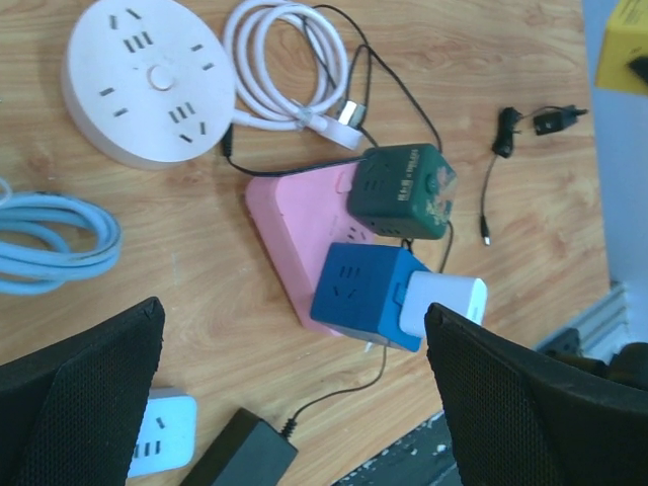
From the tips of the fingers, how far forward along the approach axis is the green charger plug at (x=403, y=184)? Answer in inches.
approximately 5.7 in
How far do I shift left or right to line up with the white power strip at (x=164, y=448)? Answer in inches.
left 3.0 in
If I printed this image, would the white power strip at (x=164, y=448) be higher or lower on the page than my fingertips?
lower
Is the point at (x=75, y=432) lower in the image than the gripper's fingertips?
yes
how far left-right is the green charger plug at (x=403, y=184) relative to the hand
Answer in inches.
right 2.9 in
